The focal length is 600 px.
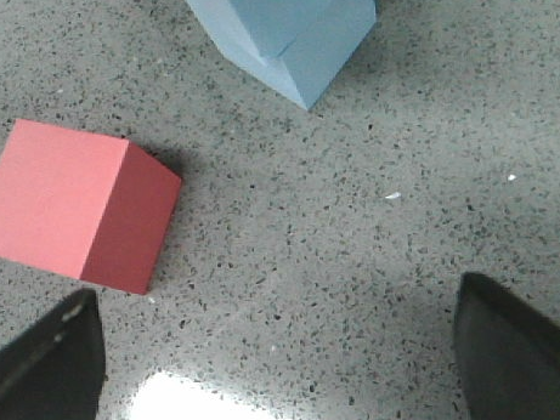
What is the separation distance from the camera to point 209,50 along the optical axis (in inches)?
12.92

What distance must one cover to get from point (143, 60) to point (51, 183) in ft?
0.359

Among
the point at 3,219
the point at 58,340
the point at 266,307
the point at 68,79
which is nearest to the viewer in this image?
the point at 58,340

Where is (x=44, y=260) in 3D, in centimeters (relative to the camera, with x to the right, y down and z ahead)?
(-9.8, 2.1, 25.1)

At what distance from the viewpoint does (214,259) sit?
0.976ft

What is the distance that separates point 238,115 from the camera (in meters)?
0.314

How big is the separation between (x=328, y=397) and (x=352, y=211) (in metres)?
0.084

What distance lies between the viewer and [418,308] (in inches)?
10.63

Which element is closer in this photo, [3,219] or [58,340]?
[58,340]

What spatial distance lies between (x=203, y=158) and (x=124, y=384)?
11.6cm

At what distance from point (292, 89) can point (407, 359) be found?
0.438 feet

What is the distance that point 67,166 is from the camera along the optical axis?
0.851 ft

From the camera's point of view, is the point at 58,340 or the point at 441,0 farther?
the point at 441,0

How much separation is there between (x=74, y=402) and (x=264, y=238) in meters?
0.197

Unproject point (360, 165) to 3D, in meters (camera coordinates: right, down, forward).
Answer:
(0.039, -0.022, 0.292)

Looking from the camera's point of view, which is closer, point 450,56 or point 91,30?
point 450,56

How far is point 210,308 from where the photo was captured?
292mm

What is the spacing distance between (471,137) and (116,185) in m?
0.165

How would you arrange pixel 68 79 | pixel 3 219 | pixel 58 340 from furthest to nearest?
pixel 68 79, pixel 3 219, pixel 58 340

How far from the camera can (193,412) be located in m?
0.283

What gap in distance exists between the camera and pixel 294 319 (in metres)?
0.282

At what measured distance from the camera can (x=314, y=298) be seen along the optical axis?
28.2cm

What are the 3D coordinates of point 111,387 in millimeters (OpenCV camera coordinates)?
(-81, 85, 295)
